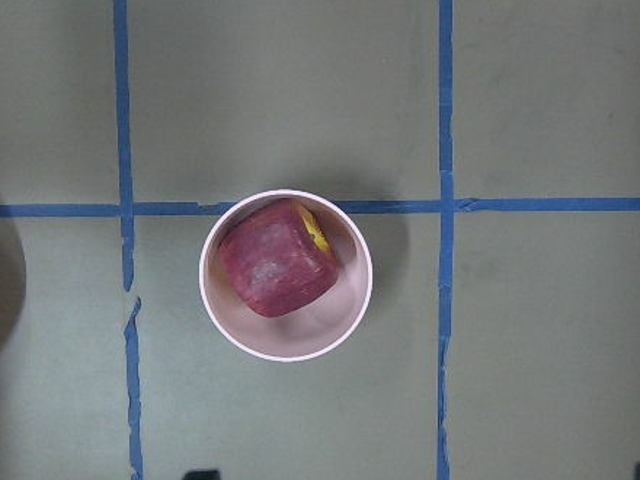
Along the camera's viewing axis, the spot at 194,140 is 513 mm out.
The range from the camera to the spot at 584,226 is 495 mm.
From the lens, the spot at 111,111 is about 515 mm away.
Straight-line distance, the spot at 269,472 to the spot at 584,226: 309 mm.
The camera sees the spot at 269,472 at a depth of 536 mm.
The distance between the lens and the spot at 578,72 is 484 mm.
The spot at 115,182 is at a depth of 520 mm.
